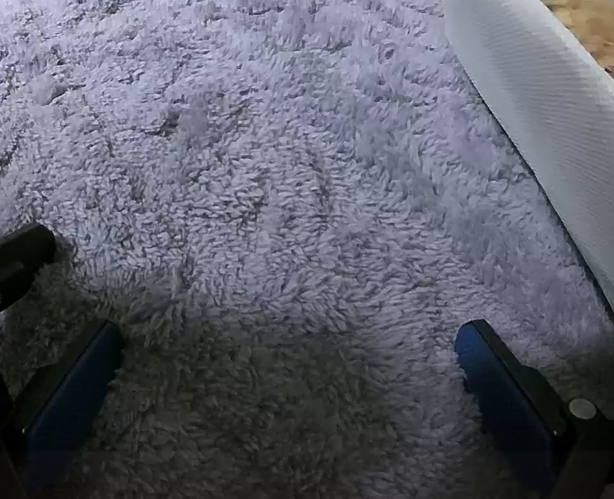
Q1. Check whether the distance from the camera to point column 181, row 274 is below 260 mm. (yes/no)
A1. Yes.

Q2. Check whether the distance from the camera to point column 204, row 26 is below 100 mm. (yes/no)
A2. No.

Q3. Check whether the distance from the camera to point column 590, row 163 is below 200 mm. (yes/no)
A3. Yes.

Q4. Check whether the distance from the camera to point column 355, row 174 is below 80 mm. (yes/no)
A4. No.

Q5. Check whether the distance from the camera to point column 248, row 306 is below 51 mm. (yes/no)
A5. No.

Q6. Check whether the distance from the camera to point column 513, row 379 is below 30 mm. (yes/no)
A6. No.

